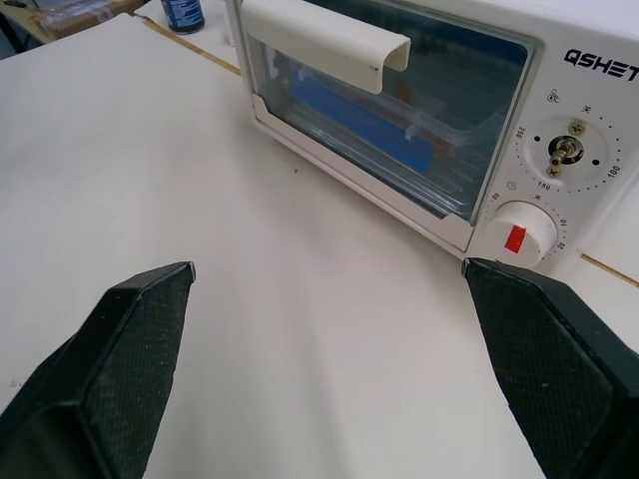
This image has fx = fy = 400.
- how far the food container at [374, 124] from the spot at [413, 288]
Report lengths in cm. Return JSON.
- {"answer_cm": 12.9}
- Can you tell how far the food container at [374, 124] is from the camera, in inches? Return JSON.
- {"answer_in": 11.8}
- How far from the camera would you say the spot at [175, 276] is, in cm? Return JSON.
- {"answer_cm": 9.1}
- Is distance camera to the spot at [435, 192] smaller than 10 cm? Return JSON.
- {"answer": false}
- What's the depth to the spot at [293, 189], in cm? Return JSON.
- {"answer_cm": 38.9}
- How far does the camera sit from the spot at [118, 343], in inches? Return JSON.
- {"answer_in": 2.5}
